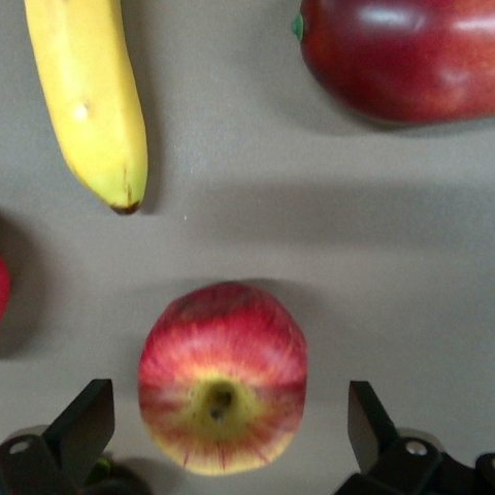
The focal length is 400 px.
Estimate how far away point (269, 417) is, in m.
0.141
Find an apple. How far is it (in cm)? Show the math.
Pixel: (222, 376)
Edges: (138, 378), (306, 378)
Apparent span = 306 - 138 = 168 px
Real span: about 6.1 cm
Distance = focal length * real span / apparent span = 400 * 6.1 / 168 = 14.5 cm
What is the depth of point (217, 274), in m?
0.196
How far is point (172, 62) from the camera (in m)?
0.179
